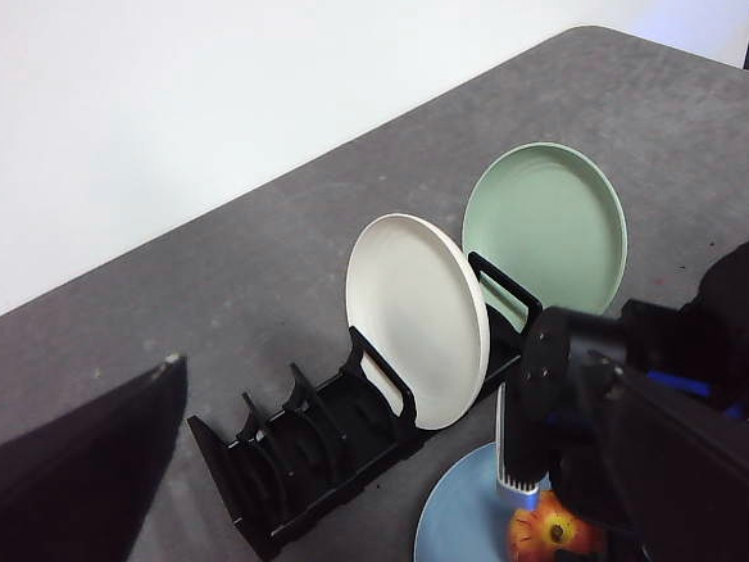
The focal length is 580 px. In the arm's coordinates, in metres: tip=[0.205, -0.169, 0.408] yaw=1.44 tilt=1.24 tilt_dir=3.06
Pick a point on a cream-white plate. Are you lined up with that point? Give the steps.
Cream-white plate: at (416, 318)
Where the gripper would land if it went straight down: below the image
Error right in the image ≈ -0.019 m
Error up in the image ≈ 0.310 m
Image right, in the arm's axes = (cos(yaw), sin(yaw)) = (cos(1.44), sin(1.44)) = (0.130, 0.991)
Image up, in the arm's axes = (-sin(yaw), cos(yaw)) = (-0.991, 0.130)
Move = error right · image right + error up · image up = -0.019 · (0.130, 0.991) + 0.310 · (-0.991, 0.130) = (-0.310, 0.021) m
New position = tip + move = (0.205, -0.169) + (-0.310, 0.021) = (-0.105, -0.148) m
Length of the move = √((-0.310)² + 0.021²) = 0.311 m
Lined up (within 0.02 m)? 0.311 ≥ 0.02, so no
